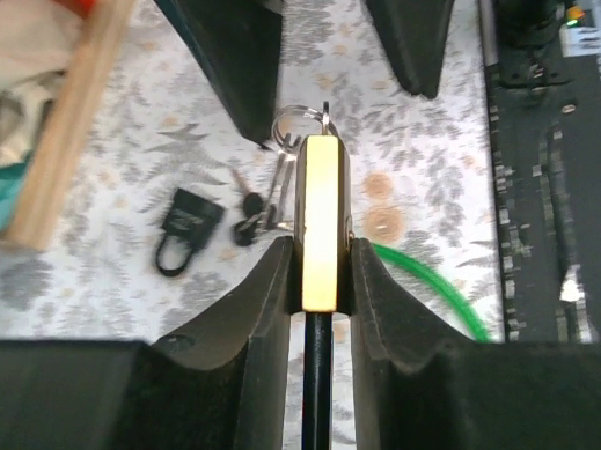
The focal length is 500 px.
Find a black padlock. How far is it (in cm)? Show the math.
Position in the image: (192, 218)
Edge pixels: (164, 274), (202, 198)
Apparent size = √((202 - 164)² + (274 - 198)²) = 85 px
True size ≈ 8.7 cm
Distance from the camera = focal length × true size / apparent size = 500 × 8.7 / 85 = 51.2 cm
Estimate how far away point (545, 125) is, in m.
0.515
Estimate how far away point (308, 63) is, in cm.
58.4
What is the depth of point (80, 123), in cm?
57.4
